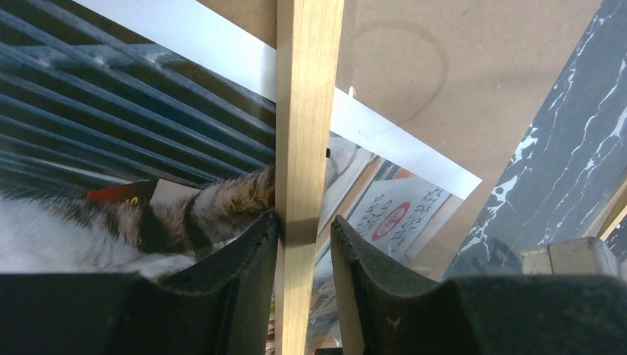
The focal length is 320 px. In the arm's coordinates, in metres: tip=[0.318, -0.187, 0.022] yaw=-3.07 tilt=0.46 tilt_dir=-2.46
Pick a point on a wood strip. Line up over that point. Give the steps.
Wood strip: at (307, 18)
Spot straight below the gripper: (302, 218)
Gap right in the image ≈ -0.001 m
Gap up in the image ≈ 0.086 m
Image right, in the arm's axes = (cos(yaw), sin(yaw)) = (cos(-3.07), sin(-3.07)) = (-0.997, -0.072)
Image up, in the arm's axes = (-sin(yaw), cos(yaw)) = (0.072, -0.997)
Move = gap right × image right + gap up × image up = -0.001 × (-0.997, -0.072) + 0.086 × (0.072, -0.997) = (0.007, -0.086) m
New position = tip + move = (0.318, -0.187) + (0.007, -0.086) = (0.325, -0.273) m
Length of the move = √(0.007² + (-0.086)²) = 0.086 m
Lined up to begin with (within 0.02 m)? 0.086 ≥ 0.02, so no
